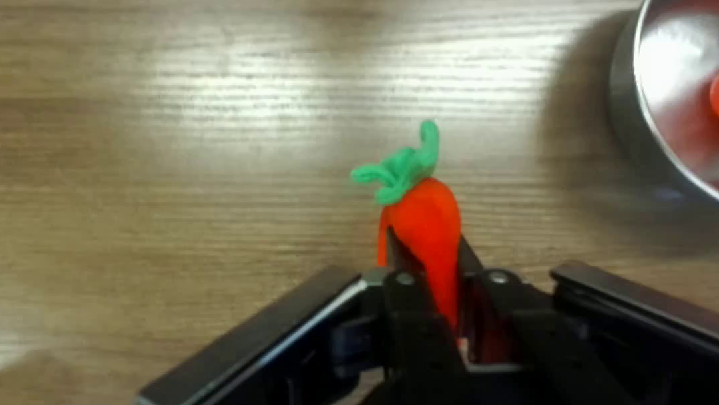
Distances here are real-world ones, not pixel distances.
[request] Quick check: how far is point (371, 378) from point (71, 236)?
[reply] about 16.3 cm
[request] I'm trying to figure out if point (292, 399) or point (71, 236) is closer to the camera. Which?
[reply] point (292, 399)
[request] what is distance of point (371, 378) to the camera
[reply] about 22.3 cm
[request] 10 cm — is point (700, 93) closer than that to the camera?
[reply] no
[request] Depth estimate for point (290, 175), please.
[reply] about 24.1 cm
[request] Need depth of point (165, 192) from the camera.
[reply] about 24.1 cm
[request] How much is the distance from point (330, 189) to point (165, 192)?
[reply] about 8.2 cm
